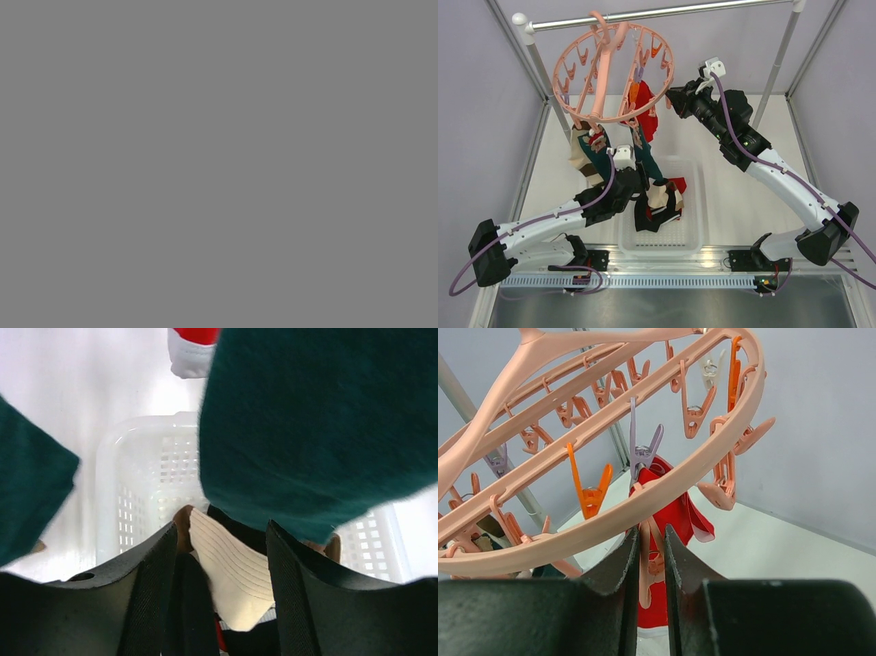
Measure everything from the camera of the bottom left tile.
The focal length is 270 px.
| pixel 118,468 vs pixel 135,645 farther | pixel 118,468 |
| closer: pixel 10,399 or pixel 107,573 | pixel 107,573 |
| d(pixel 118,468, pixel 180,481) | 10 centimeters |
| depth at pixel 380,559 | 26 centimeters |
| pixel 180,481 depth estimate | 30 centimeters |
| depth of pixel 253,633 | 26 centimeters |
